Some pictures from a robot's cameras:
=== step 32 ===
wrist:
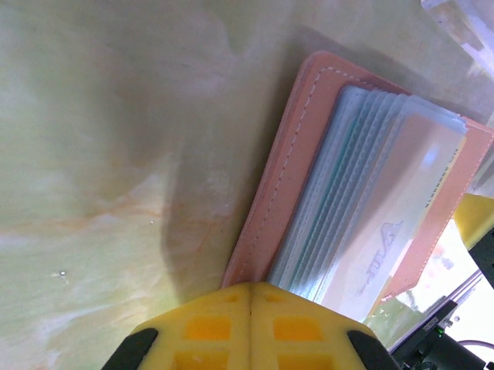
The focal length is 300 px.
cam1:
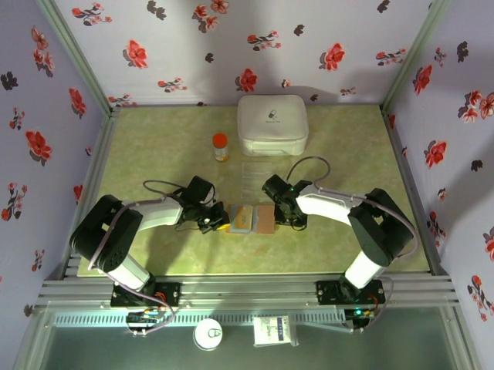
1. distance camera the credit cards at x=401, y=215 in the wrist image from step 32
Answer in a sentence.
Its depth is about 100 mm.
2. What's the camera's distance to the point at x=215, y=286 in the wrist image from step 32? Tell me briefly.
87 mm or so.
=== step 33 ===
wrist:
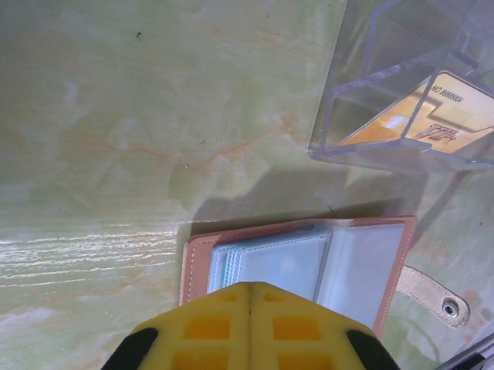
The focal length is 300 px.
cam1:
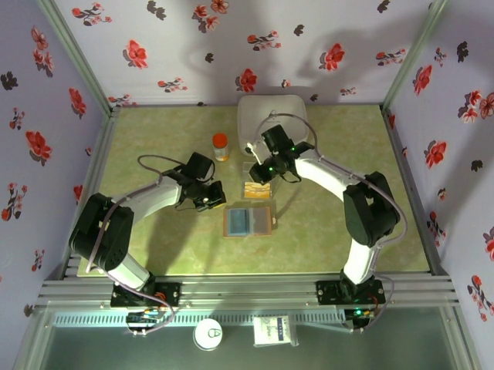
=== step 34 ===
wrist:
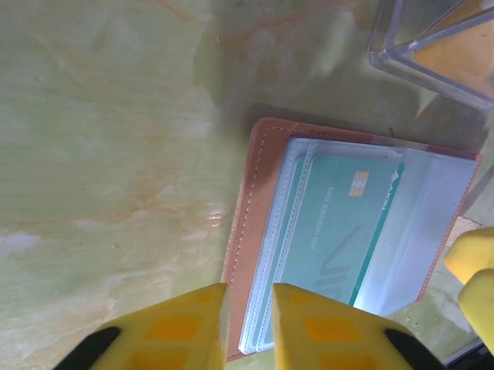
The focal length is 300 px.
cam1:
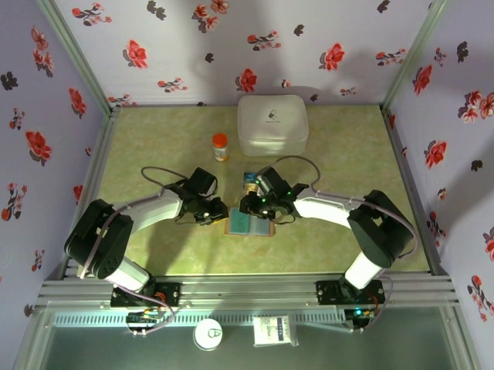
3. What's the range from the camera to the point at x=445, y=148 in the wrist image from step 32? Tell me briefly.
Approximately 95 mm.
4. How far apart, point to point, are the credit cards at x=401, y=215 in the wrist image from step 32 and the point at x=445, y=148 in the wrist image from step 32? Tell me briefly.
Around 25 mm.
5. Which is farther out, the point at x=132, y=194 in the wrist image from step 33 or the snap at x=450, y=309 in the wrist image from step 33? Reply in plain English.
The snap at x=450, y=309 in the wrist image from step 33, I'd say.
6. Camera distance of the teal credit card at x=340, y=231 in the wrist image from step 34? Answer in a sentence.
It's roughly 127 mm from the lens.
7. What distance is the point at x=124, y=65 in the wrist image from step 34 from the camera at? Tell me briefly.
Depth: 77 mm.
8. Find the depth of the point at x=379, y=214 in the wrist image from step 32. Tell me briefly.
Looks like 92 mm.
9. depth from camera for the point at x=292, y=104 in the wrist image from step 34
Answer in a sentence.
It's roughly 107 mm from the lens.
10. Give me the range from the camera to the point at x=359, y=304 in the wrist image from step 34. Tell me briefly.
Roughly 159 mm.
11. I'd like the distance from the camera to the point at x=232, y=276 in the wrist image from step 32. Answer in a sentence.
Its depth is about 85 mm.
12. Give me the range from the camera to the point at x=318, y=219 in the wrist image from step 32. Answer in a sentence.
It's about 87 mm away.
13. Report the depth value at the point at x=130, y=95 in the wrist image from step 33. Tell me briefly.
Roughly 104 mm.
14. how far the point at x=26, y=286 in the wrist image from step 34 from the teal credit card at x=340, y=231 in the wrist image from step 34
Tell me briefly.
Estimated: 110 mm.
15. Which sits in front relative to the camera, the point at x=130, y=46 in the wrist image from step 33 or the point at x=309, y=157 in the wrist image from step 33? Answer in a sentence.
The point at x=130, y=46 in the wrist image from step 33 is closest.
